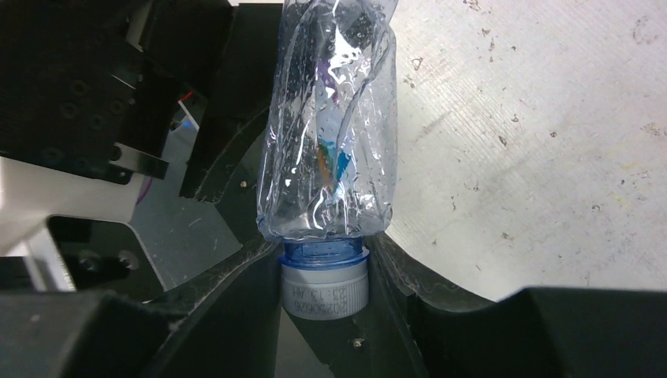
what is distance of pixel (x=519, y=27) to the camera 33.8 cm.
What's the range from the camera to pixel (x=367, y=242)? 12.0 cm.
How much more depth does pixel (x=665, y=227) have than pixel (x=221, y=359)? 24.1 cm.
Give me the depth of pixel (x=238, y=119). 15.6 cm.
